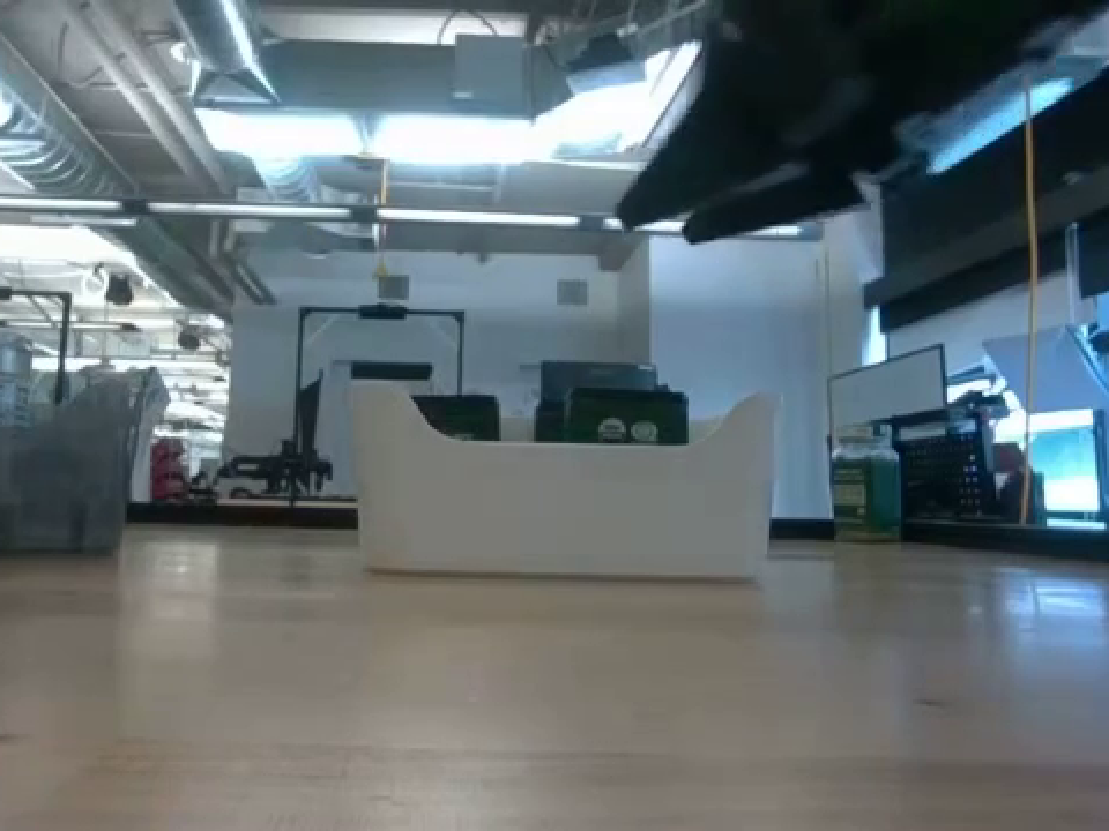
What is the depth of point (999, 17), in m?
0.239
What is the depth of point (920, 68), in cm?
25.3
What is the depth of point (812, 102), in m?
0.214
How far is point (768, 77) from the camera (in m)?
0.218
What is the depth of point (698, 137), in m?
0.277
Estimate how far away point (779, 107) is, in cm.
21.6
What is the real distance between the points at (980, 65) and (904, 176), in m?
0.077
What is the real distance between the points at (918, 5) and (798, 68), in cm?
7.5
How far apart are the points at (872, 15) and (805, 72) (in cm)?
7.4
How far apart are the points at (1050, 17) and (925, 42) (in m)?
0.032
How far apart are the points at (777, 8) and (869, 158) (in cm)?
16.2
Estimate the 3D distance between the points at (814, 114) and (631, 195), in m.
0.092
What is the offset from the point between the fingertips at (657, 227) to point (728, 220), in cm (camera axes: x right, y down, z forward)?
3.7, -0.7, 1.3
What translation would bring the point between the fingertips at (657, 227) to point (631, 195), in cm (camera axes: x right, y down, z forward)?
-2.0, -0.4, -3.5
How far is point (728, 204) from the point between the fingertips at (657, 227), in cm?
4.2
